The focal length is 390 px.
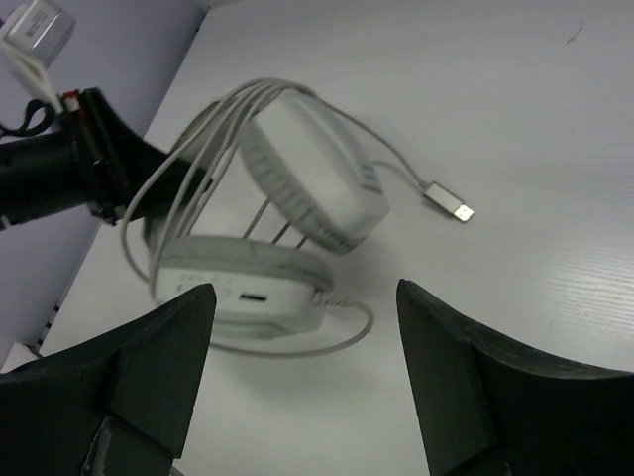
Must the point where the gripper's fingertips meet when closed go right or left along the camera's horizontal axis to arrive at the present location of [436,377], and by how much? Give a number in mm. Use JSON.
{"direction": "right", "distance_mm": 36}

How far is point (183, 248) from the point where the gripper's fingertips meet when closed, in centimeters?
10.4

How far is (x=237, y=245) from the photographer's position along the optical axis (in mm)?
216

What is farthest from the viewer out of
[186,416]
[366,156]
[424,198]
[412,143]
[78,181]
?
[412,143]

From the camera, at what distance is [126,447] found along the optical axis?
82 millimetres

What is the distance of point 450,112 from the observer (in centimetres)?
39.4

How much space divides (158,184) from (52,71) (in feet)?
1.641

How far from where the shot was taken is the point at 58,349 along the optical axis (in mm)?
593

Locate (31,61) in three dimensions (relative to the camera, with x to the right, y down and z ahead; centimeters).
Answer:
(-18.8, -11.7, 25.3)

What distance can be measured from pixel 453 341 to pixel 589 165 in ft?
0.981

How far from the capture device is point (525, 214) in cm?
31.9

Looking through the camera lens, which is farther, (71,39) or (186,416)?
(71,39)

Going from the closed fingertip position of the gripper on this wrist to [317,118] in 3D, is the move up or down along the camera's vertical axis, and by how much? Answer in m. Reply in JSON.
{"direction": "up", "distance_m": 0.092}

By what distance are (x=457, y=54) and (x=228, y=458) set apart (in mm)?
475

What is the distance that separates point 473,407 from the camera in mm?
78

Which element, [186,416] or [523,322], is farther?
[523,322]

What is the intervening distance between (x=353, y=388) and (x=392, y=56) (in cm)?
37.6

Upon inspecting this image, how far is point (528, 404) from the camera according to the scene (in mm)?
57

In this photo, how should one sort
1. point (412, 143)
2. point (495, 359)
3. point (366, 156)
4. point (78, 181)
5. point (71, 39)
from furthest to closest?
point (71, 39) > point (412, 143) > point (78, 181) > point (366, 156) > point (495, 359)

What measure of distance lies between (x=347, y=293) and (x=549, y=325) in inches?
6.66

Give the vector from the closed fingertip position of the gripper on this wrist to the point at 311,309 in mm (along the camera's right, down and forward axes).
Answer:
(1, 19, 70)

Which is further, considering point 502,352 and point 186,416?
point 186,416

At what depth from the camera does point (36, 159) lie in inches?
10.41

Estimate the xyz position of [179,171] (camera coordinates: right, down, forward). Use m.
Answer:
(-0.116, -0.058, 0.326)

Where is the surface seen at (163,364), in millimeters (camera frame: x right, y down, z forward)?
(-40, 32, 101)

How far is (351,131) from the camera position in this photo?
0.448 m

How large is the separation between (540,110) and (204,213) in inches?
16.05
